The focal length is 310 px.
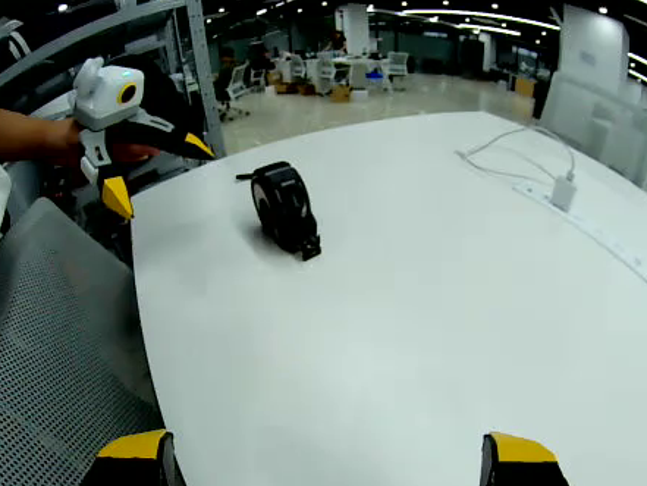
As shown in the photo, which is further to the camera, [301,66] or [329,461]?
[301,66]

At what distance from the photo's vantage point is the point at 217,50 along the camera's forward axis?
414.9 cm

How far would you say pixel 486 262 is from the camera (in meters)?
0.311

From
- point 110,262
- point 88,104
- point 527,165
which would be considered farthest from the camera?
point 527,165

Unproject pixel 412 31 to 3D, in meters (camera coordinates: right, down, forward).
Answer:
(1.499, -3.722, 4.330)

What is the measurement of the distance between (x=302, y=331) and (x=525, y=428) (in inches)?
7.81

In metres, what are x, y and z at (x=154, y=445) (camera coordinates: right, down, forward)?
(-0.060, 0.069, 0.080)

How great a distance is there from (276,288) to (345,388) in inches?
4.82

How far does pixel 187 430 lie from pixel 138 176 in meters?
0.969

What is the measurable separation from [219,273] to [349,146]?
0.396 metres

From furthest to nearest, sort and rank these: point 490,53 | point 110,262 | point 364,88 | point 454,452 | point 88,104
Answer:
point 490,53, point 364,88, point 110,262, point 88,104, point 454,452

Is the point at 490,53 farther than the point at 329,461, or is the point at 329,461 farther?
the point at 490,53

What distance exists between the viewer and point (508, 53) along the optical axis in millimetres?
3960

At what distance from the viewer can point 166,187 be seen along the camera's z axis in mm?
532

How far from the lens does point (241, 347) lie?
0.240 metres

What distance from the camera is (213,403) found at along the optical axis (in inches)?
7.82

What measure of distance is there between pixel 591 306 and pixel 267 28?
18.979 ft

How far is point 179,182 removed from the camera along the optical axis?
54.1 cm

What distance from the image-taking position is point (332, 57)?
11.985ft

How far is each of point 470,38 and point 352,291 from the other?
19.434ft

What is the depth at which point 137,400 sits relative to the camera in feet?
0.696

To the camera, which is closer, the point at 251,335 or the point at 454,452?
the point at 454,452

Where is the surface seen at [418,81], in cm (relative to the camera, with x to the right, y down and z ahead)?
(149.5, -263.7, 436.2)
